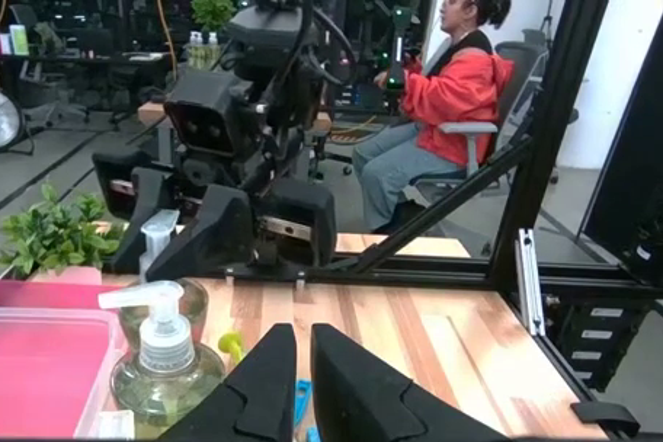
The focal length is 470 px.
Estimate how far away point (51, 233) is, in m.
0.547
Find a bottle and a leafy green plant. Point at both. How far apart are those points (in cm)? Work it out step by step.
Bottle: at (166, 377), depth: about 23.1 cm
Leafy green plant: at (53, 240), depth: about 54.7 cm
Offset in the image plane: about 21.4 cm
Depth offset = 54.7 - 23.1 = 31.6 cm
Straight-line distance = sqrt(offset in the image plane^2 + depth offset^2) = sqrt(21.4^2 + 31.6^2) = 38.2 cm
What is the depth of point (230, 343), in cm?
52.6
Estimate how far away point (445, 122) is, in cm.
176.7
